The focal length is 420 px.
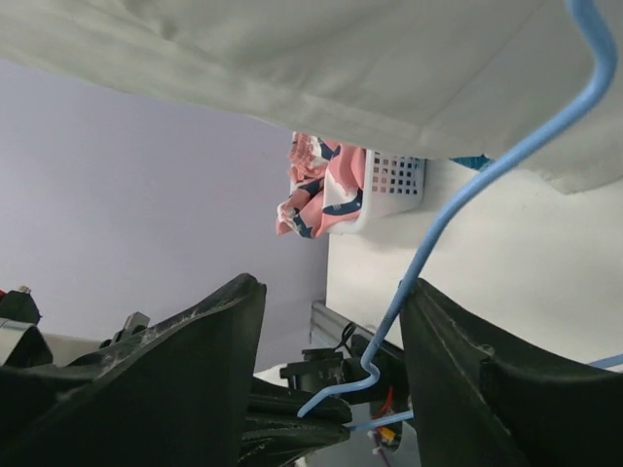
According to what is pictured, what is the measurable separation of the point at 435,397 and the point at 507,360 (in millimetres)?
32

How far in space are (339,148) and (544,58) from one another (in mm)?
325

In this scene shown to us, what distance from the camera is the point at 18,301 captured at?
8.06 inches

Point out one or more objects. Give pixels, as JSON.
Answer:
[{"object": "hanger", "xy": [465, 191]}]

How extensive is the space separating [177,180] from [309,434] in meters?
0.602

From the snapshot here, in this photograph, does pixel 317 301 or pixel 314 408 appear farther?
pixel 317 301

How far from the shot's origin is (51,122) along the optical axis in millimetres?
669

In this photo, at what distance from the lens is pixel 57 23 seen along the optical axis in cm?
13.2

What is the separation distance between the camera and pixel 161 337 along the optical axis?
0.290 feet

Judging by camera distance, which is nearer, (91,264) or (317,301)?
(91,264)

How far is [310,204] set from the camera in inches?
22.08

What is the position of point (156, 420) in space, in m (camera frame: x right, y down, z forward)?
(-0.024, 0.029, 0.065)

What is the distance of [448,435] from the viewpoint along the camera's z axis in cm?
8.7

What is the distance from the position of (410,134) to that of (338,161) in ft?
0.953

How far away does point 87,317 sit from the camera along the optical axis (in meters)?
0.715

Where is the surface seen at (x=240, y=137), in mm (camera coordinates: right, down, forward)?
(-128, -175, 776)

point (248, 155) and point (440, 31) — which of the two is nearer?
point (440, 31)

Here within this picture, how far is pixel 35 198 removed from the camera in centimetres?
67.2
